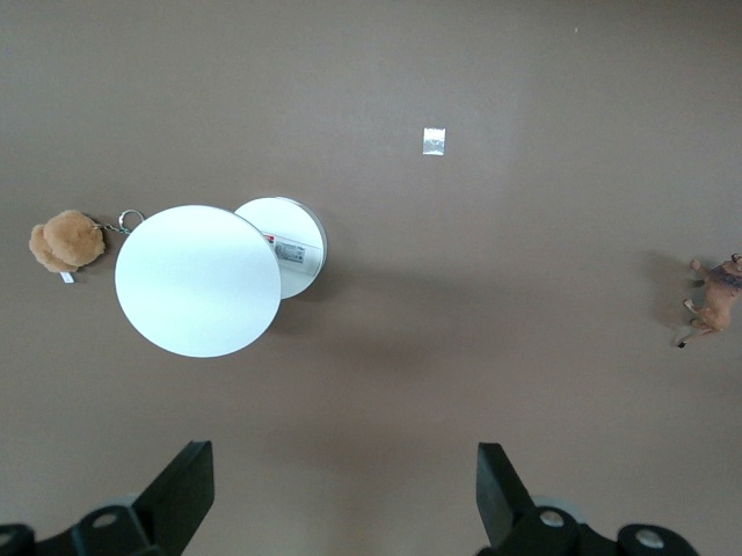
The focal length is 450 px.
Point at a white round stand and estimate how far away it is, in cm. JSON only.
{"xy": [292, 228], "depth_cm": 50.6}
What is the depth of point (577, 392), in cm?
58.2
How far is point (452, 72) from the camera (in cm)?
50.0
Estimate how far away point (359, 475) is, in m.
0.608
